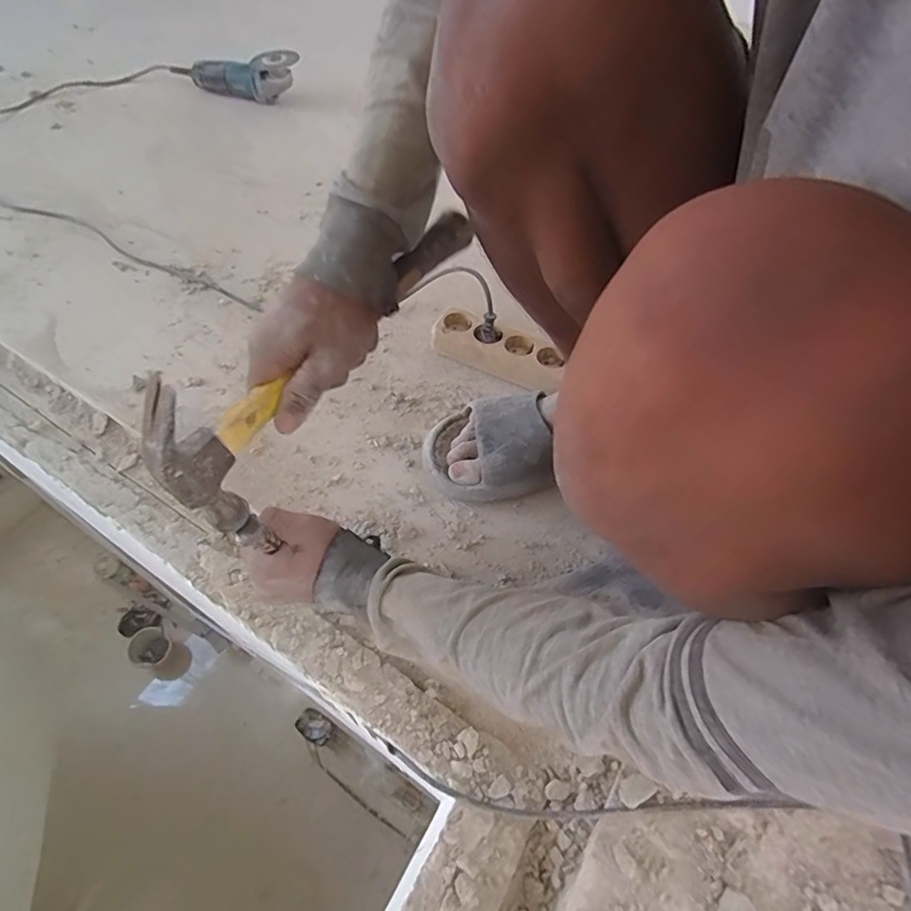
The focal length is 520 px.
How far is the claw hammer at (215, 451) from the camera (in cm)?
38.8
